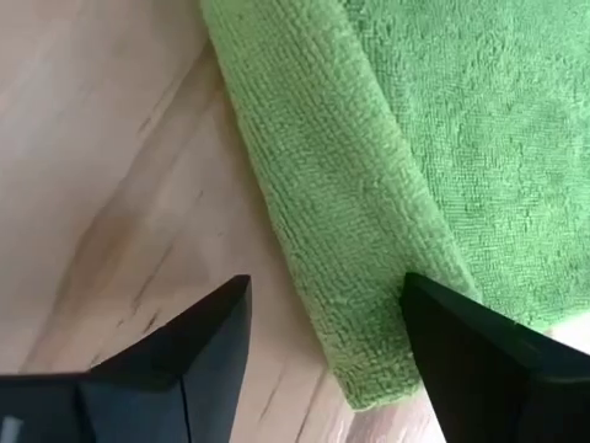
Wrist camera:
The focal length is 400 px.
pixel (423, 323)/pixel (143, 54) closer to camera ... Pixel (423, 323).
pixel (460, 326)/pixel (52, 187) closer to camera ... Pixel (460, 326).
pixel (146, 159) ↔ pixel (38, 361) distance ... 0.06 m.
camera range to pixel (146, 159) ... 0.11 m.
measured depth of pixel (38, 361) ... 0.10 m.
